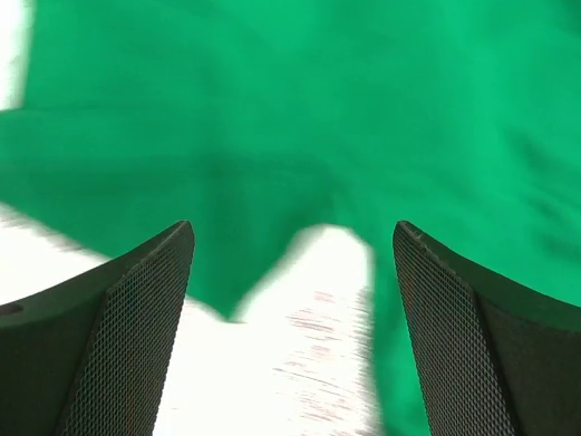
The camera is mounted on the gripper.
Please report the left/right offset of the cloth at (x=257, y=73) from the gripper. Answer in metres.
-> 0.017 metres to the left
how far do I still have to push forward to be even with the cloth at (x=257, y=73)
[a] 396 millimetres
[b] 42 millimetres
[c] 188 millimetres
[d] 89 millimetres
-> [d] 89 millimetres
